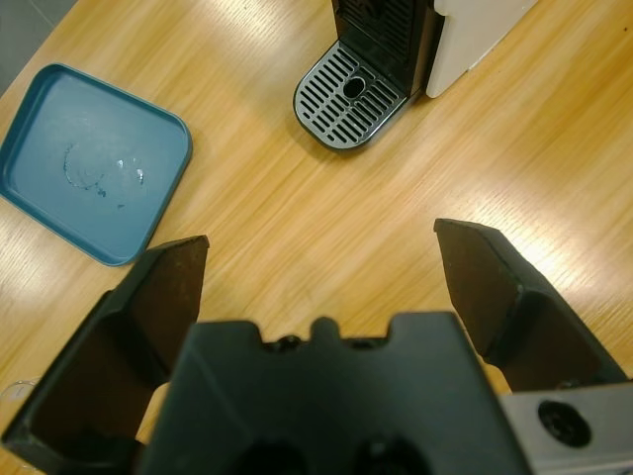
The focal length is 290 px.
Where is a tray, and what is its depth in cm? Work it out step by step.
Pixel: (94, 163)
Endpoints: (56, 233), (124, 92)
Apparent span = sqrt((124 - 56)^2 + (233 - 92)^2) = 157 px
True span: about 17.1 cm
Depth = focal length * true span / apparent span = 290 * 17.1 / 157 = 31.6 cm
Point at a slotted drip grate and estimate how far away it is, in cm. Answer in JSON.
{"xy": [348, 99], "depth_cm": 25.3}
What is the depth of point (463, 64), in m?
0.24
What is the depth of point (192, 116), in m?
0.31
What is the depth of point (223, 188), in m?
0.30
